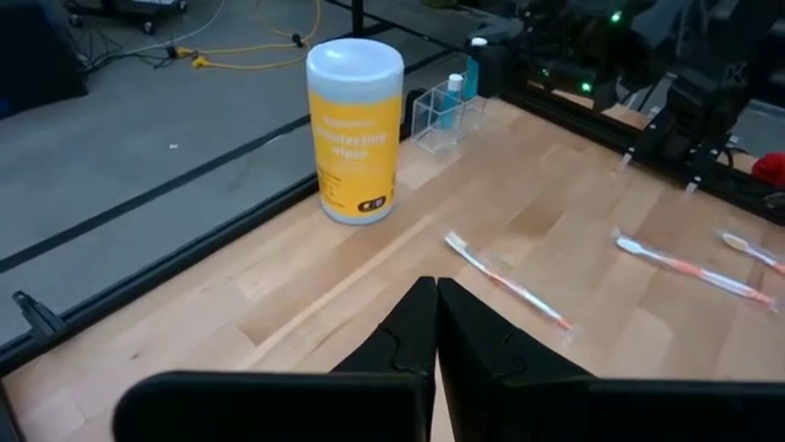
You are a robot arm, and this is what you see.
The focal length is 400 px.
Q1. If the yellow canister and the toothbrushing station swapped places, would the yellow canister end up closer to the camera than it is now?
A1. no

Q2. Does the toothbrushing station fail to be nearer the lens than the yellow canister?
A2. yes

